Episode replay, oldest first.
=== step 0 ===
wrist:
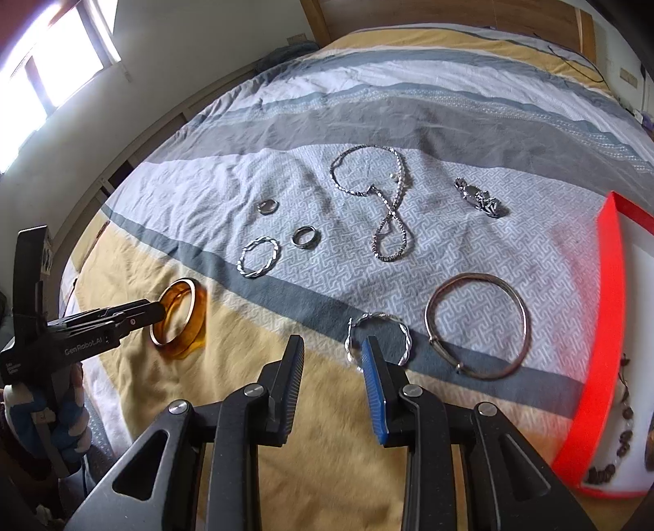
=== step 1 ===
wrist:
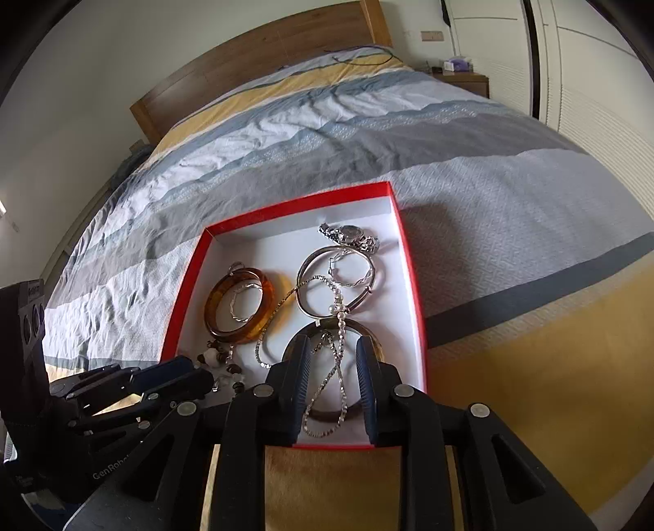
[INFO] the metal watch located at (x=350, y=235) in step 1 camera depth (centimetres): 22.6
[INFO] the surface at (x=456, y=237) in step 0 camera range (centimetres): 16.4
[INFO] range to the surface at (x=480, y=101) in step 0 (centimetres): 27.2
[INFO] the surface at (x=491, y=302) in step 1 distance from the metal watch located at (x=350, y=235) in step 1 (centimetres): 13.3
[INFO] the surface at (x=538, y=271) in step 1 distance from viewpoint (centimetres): 14.9
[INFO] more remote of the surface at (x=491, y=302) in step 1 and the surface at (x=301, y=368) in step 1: surface at (x=491, y=302) in step 1
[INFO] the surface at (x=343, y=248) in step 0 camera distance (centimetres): 18.2
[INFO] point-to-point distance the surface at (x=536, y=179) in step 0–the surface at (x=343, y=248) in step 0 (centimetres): 19.9
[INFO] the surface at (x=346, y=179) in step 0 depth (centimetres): 22.8
